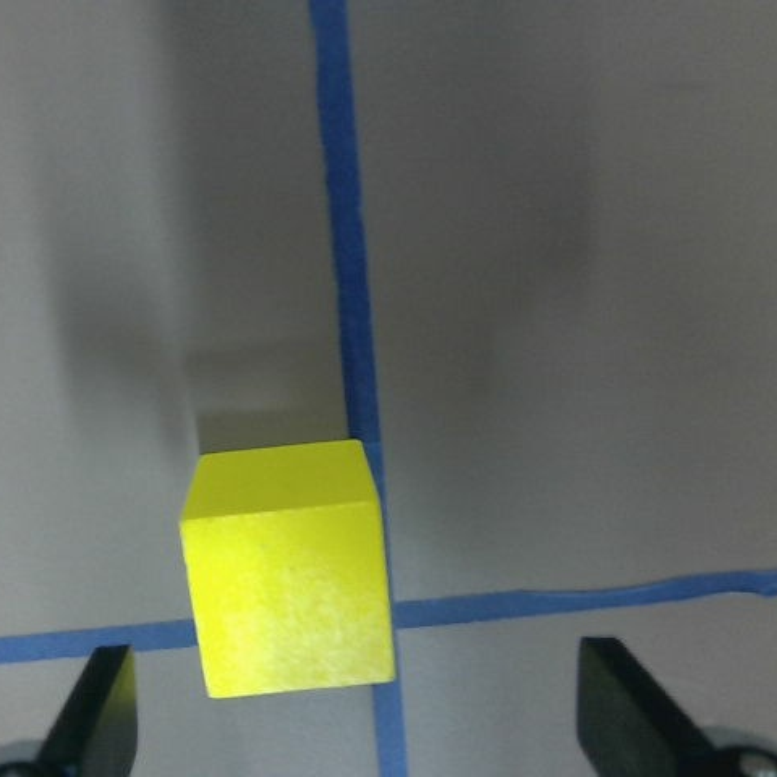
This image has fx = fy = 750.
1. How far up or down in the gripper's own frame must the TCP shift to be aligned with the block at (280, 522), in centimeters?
2.3cm up
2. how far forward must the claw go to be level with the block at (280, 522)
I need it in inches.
1.0in
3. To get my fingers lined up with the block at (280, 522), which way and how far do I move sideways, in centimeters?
1.6cm to the left
